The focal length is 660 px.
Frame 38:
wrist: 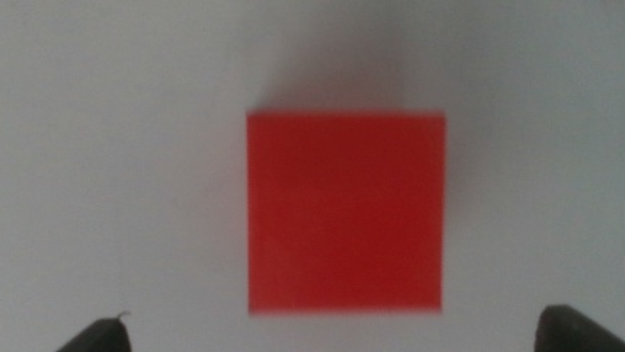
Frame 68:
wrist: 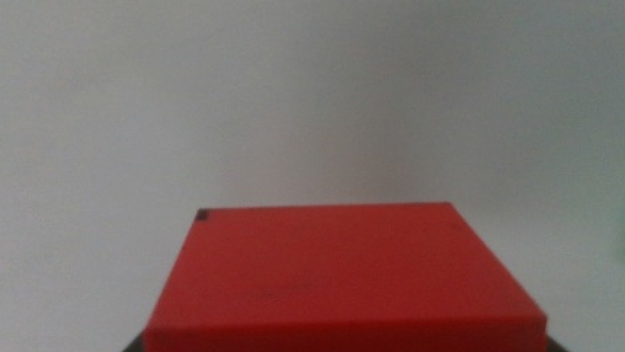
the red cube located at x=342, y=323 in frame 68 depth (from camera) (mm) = 84
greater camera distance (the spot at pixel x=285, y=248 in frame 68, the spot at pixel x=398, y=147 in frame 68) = spot at pixel x=398, y=147 in frame 68
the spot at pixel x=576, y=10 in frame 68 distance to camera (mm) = 170
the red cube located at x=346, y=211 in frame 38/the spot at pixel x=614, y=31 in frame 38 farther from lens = spot at pixel x=614, y=31 in frame 38
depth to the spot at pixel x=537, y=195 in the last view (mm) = 182
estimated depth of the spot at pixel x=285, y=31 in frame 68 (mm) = 167
